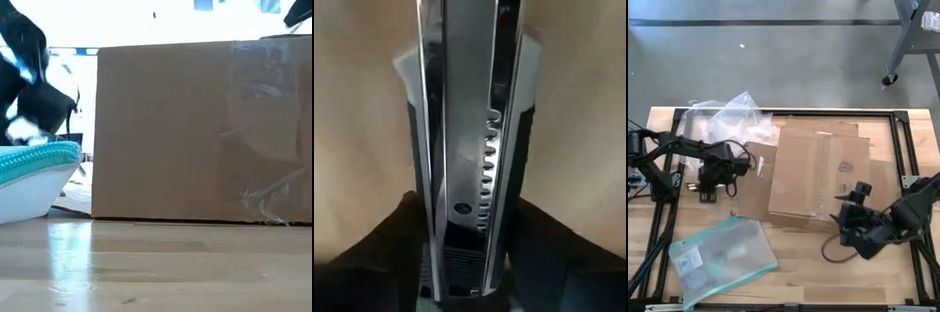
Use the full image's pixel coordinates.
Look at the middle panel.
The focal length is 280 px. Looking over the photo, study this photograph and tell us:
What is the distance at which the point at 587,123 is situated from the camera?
109 mm

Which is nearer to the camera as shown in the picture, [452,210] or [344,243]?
[452,210]

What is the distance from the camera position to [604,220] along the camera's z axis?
0.171 m

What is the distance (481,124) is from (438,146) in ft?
0.041

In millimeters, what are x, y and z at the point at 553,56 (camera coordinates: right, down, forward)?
(25, -30, 88)

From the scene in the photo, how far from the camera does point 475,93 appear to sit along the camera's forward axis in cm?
6.5

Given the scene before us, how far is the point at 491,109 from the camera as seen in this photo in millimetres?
67

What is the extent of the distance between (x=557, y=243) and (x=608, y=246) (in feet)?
0.524

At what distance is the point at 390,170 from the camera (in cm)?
11.8

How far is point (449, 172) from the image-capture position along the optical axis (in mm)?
76

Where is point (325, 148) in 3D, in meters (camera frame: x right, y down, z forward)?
(-0.057, -0.003, 0.105)

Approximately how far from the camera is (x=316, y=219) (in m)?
0.138

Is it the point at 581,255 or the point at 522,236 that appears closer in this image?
the point at 581,255

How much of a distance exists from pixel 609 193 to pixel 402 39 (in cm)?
12.4

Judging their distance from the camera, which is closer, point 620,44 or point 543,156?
point 620,44

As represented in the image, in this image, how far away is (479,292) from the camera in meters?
0.102

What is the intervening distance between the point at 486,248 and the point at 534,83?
5.3cm
